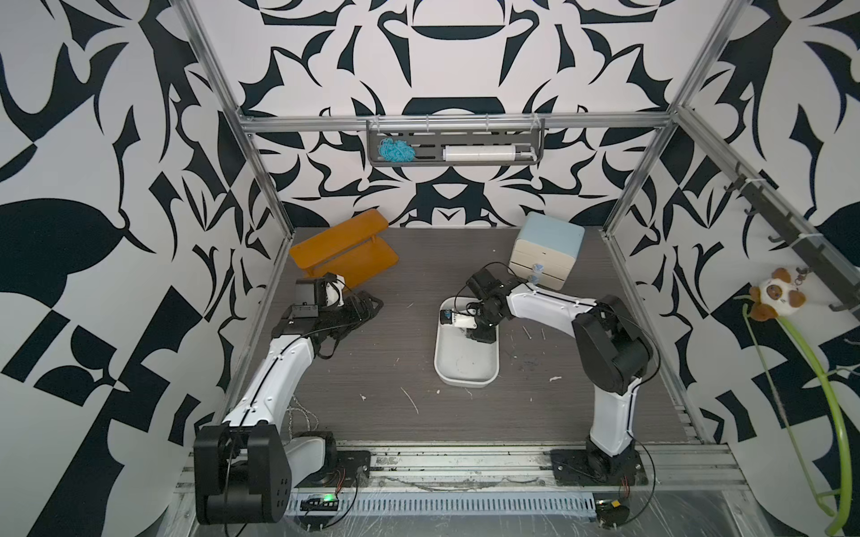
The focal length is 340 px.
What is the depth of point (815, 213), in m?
0.60
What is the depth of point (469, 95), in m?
0.90
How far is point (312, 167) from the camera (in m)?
1.06
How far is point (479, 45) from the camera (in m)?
0.81
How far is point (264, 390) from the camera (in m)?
0.47
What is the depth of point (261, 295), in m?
1.10
